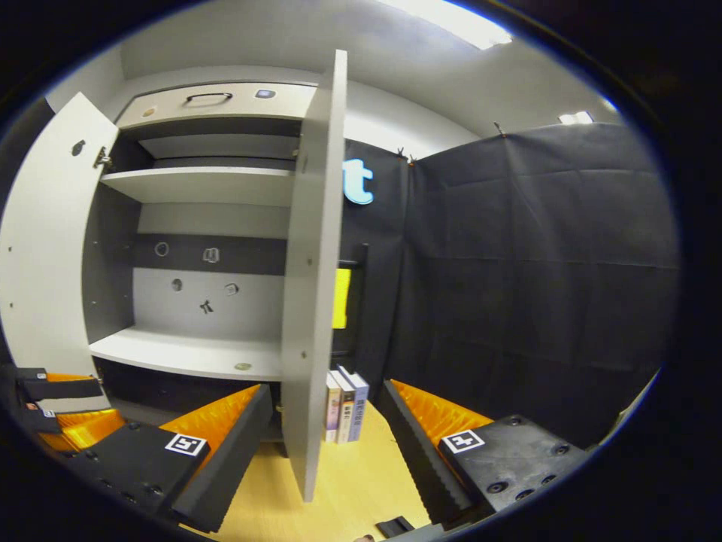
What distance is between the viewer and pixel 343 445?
493 mm

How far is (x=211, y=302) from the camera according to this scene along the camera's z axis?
1.872 ft

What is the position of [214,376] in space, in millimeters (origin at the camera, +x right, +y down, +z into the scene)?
(-273, 234, 356)

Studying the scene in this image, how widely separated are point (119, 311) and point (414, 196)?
131.6cm

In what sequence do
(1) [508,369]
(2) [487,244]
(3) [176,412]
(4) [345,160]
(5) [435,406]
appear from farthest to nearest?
(4) [345,160] → (2) [487,244] → (1) [508,369] → (3) [176,412] → (5) [435,406]

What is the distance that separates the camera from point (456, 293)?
3.108ft

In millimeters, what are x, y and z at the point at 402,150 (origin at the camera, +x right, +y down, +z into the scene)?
(259, -752, 1173)

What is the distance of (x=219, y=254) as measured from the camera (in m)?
0.578

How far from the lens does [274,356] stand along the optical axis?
0.503 m

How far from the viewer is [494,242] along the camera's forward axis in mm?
853

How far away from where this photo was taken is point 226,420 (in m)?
0.082

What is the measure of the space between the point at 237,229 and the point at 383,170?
808 mm

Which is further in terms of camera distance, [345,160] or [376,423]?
[345,160]

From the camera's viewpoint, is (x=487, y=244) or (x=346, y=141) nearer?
(x=487, y=244)

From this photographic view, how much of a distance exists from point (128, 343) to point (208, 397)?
30.0 cm

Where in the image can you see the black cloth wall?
(531, 278)

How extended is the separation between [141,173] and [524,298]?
1.196 m

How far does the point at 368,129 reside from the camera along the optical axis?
3.674ft
